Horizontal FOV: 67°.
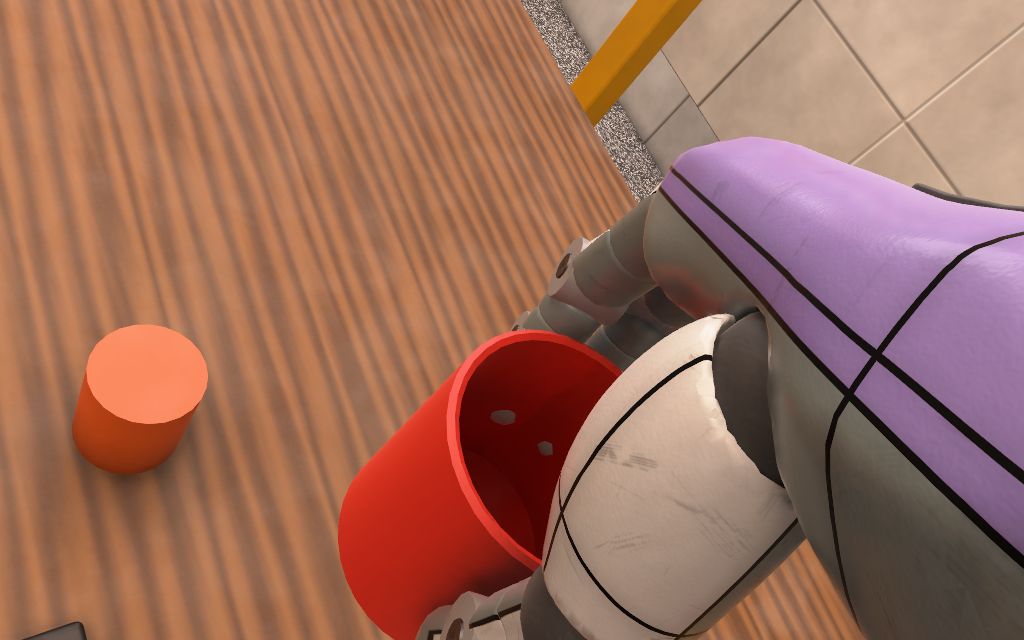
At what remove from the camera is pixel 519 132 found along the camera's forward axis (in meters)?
0.692

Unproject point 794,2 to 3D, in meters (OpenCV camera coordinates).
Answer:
(0.483, -0.543, 1.328)

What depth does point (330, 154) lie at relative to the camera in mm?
559

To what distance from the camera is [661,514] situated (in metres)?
0.090

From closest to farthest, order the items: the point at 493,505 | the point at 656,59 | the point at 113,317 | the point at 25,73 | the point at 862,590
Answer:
the point at 862,590 < the point at 493,505 < the point at 113,317 < the point at 25,73 < the point at 656,59

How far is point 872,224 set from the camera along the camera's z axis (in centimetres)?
8.1

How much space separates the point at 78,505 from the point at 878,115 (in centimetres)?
125.8

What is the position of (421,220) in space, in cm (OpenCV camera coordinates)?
(-6.7, -7.3, 57.2)

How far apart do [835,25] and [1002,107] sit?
299 mm

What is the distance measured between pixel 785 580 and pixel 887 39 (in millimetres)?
986

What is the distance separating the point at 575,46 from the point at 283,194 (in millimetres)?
1970

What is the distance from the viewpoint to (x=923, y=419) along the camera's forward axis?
62 mm

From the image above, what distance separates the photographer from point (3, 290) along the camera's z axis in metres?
0.393

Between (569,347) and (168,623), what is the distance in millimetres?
282

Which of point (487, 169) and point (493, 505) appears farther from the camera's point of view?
point (487, 169)

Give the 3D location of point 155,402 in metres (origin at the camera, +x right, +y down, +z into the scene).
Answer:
(-0.157, 0.036, 0.343)

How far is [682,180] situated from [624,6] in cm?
228.3

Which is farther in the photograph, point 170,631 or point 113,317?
point 113,317

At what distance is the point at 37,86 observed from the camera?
0.464 meters

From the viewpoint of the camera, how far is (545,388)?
0.187 meters

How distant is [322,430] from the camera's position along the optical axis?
0.444 m

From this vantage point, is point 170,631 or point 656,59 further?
point 656,59

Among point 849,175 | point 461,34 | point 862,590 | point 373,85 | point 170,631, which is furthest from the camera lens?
point 461,34
